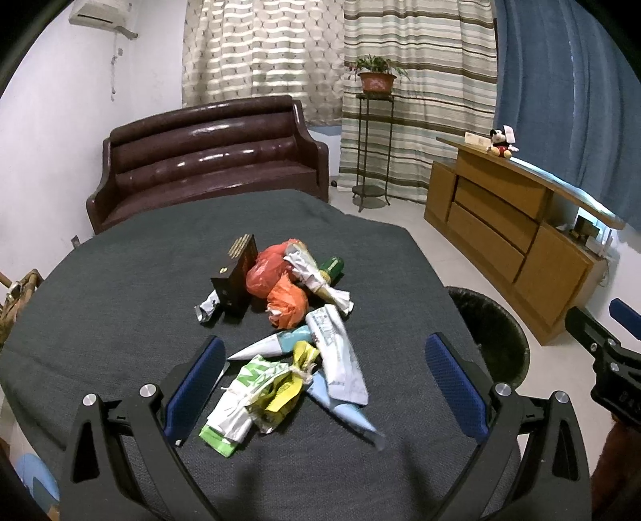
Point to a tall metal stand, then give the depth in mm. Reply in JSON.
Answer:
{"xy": [373, 160], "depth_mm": 1907}

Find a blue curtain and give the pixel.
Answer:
[561,100]

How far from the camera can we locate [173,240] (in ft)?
1.243

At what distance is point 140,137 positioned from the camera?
4.572ft

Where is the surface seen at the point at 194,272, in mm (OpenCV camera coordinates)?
(-176, 3, 300)

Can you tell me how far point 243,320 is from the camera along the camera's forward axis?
237 millimetres

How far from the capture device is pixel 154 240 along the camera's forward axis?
385 millimetres

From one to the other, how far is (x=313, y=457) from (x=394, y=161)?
6.889ft

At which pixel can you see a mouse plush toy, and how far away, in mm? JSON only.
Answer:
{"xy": [500, 142], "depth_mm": 976}

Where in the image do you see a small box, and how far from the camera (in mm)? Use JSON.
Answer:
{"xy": [476, 139], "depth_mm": 1104}

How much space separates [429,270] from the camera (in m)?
0.305

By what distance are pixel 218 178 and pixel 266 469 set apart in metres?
1.866

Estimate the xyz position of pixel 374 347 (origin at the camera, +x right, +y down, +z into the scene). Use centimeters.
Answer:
(4.4, 6.9, 21.1)

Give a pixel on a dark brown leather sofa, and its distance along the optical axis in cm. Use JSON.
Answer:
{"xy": [208, 160], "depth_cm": 168.0}

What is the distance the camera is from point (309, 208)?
0.494 m

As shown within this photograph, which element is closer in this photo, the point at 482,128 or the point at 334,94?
the point at 482,128

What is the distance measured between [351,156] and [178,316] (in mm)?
2141

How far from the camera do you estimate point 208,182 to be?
1556 mm

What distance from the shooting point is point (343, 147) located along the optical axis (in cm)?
206.2

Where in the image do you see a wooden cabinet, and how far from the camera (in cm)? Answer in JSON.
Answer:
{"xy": [500, 224], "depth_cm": 98.1}

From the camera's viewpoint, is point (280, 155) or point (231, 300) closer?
point (231, 300)

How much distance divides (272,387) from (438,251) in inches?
57.92

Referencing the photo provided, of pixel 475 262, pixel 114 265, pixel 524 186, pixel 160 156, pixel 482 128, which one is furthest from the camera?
pixel 160 156
